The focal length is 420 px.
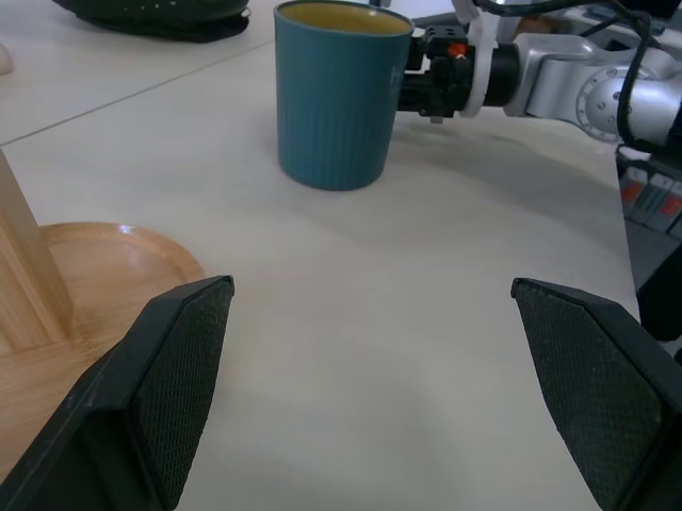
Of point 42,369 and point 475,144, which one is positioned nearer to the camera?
point 42,369

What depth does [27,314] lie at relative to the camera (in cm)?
14.8

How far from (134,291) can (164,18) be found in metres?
0.37

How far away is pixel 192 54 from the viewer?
0.45 m

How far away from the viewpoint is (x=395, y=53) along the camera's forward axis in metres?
0.22

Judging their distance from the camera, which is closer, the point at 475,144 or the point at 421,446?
the point at 421,446

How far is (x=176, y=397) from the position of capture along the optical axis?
0.229ft

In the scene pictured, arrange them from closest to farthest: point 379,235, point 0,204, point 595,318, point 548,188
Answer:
point 595,318, point 0,204, point 379,235, point 548,188

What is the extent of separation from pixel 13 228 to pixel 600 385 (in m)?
0.16

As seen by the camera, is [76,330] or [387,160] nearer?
[76,330]

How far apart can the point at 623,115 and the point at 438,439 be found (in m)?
0.25

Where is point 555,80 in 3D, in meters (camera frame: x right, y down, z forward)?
(0.153, -0.126, 0.298)

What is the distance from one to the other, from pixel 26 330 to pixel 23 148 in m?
0.18

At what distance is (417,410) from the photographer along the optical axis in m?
0.16

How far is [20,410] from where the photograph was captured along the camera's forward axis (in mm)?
144

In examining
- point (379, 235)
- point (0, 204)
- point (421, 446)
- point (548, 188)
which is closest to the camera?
point (0, 204)

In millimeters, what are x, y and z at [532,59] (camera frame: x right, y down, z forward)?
(136, -141, 296)

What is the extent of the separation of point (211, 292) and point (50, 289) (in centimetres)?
9.7

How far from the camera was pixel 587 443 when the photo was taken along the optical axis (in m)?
0.07

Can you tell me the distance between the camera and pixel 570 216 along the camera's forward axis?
0.29 metres

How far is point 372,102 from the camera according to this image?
0.24m

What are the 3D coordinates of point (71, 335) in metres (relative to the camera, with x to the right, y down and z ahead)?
(-0.107, 0.032, 0.166)

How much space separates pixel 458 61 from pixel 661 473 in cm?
28.9
